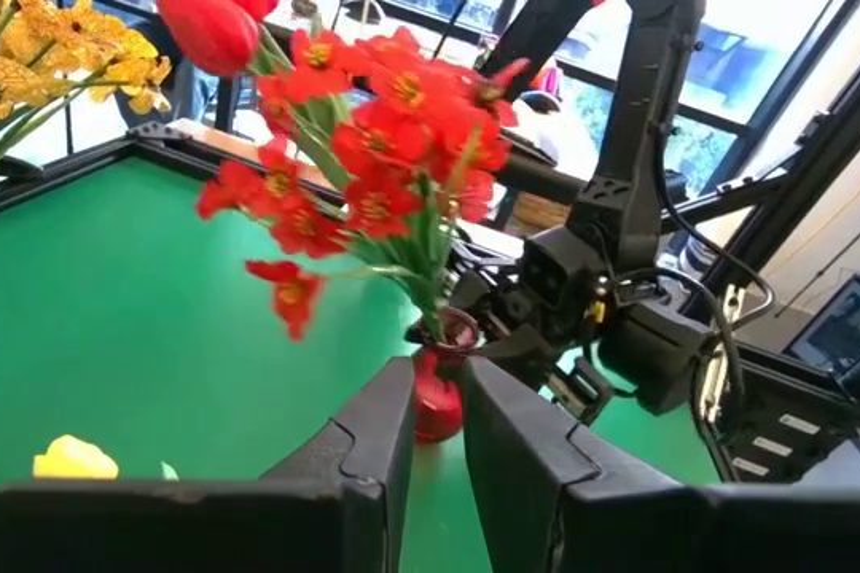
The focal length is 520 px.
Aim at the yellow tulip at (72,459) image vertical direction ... down
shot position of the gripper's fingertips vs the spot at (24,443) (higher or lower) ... higher
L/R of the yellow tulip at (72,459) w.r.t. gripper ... left
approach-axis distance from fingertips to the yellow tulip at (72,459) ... 0.140 m
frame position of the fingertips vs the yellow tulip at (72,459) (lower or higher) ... higher
